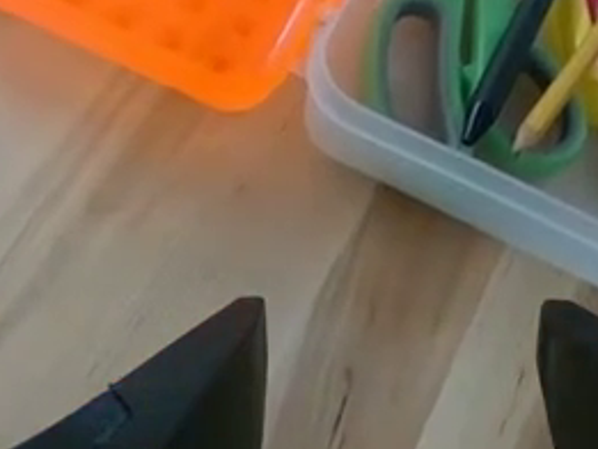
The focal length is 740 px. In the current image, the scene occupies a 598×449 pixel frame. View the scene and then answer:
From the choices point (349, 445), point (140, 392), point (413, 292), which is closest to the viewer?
point (140, 392)

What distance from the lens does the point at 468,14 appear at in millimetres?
248

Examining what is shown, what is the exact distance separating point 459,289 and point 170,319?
0.278ft

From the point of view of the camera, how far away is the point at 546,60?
0.800 ft

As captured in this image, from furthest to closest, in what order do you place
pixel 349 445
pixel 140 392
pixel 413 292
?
1. pixel 413 292
2. pixel 349 445
3. pixel 140 392

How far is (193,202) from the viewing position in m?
0.22

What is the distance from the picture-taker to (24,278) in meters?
0.20

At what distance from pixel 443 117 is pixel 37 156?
0.12 m

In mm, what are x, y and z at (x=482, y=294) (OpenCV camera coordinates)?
(56, 21, 221)

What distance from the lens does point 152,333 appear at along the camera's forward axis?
202 millimetres

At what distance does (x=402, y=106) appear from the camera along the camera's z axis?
0.767 ft

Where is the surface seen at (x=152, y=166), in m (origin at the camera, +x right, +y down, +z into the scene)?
(-0.043, -0.017, 0.221)

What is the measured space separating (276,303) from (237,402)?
0.414 ft

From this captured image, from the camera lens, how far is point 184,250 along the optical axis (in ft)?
0.70

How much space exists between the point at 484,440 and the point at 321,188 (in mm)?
87

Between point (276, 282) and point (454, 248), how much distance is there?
5.6 cm

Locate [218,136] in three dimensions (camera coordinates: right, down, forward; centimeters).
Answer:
(-2.4, -2.7, 22.8)

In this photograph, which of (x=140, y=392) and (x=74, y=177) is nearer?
(x=140, y=392)

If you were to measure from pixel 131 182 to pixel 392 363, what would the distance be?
9.1 centimetres

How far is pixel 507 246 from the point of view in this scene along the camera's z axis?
0.23m

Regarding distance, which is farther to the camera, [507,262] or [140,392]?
[507,262]

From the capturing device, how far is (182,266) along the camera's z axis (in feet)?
0.69
